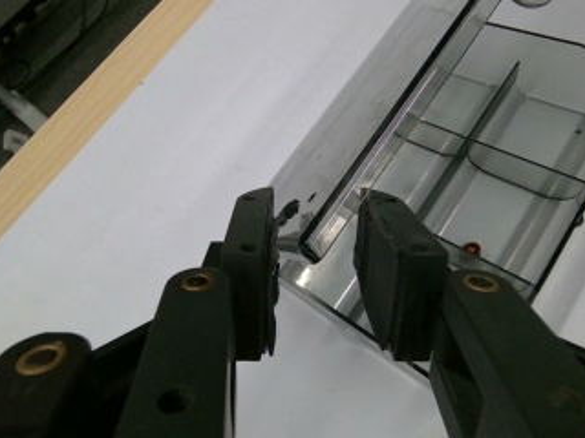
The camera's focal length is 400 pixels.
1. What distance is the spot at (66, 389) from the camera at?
5 cm
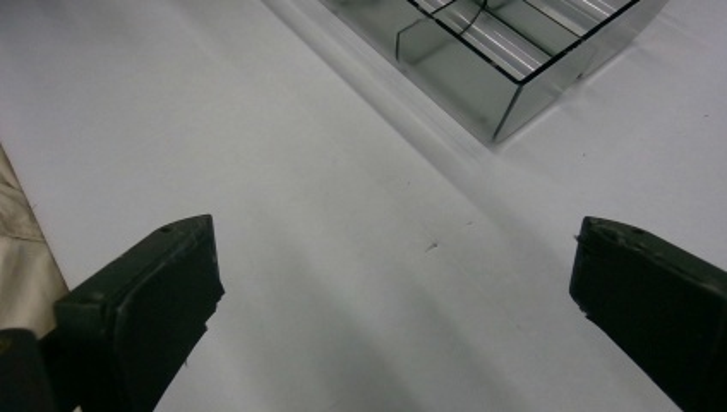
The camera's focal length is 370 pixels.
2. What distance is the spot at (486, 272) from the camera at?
15 cm
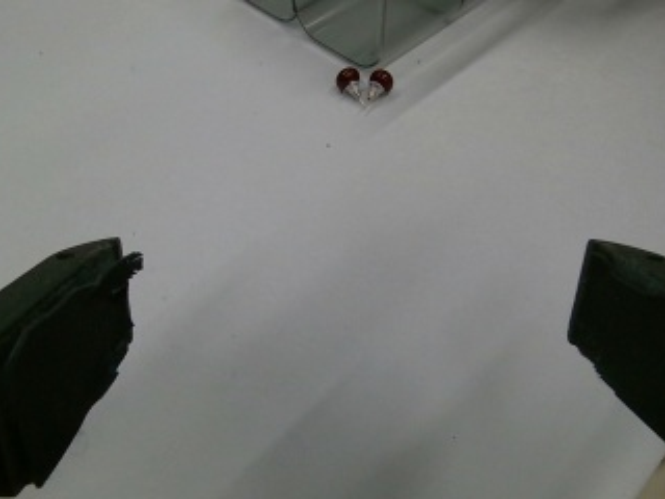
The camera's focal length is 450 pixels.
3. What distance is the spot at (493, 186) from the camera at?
18 cm
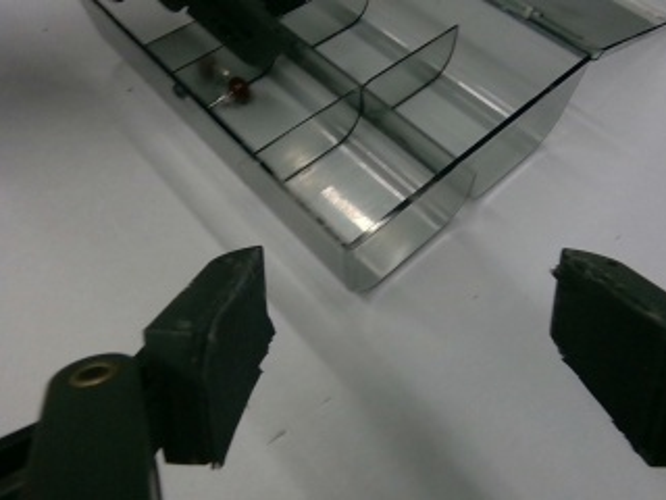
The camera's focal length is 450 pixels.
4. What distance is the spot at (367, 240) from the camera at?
13 cm
